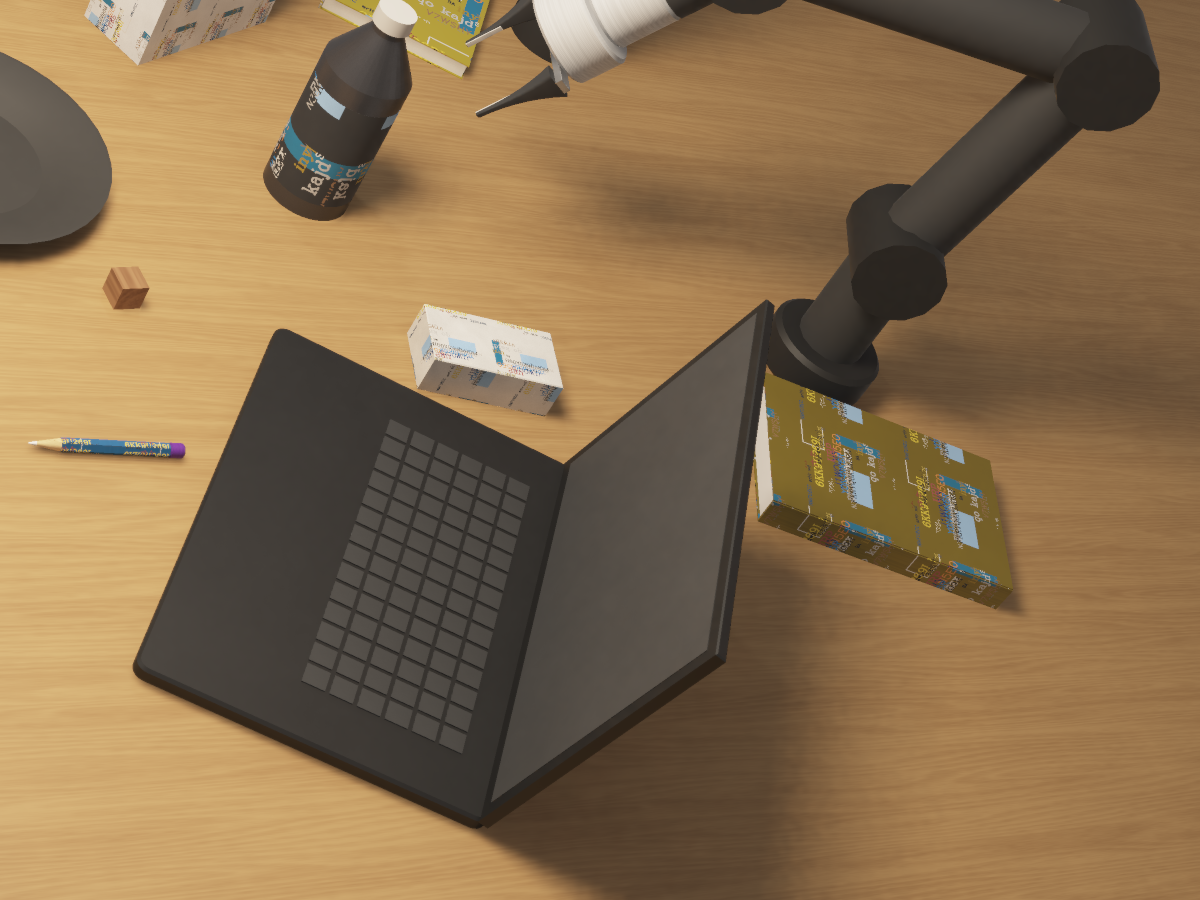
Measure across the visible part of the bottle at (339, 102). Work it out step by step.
True size ≈ 6.9 cm
Endpoints: (306, 85), (389, 128)
Size in pixels = √((389 − 306)² + (128 − 85)²) = 93 px
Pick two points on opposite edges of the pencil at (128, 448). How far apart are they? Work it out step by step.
True size ≈ 10.4 cm
Endpoints: (28, 443), (185, 451)
Size in pixels = √((185 − 28)² + (451 − 443)²) = 157 px
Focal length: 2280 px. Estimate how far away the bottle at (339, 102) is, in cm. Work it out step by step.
Distance = focal length × true size / size in pixels = 2280 × 6.9 / 93 = 169.2 cm
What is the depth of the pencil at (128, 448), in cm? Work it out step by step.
Distance = focal length × true size / size in pixels = 2280 × 10.4 / 157 = 151.0 cm
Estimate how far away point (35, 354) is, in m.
1.51
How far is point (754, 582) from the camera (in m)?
1.70
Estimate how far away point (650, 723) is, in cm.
154.8
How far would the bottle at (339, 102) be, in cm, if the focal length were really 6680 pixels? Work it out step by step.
Distance = focal length × true size / size in pixels = 6680 × 6.9 / 93 = 495.6 cm
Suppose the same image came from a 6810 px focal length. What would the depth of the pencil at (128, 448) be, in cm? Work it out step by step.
Distance = focal length × true size / size in pixels = 6810 × 10.4 / 157 = 451.1 cm
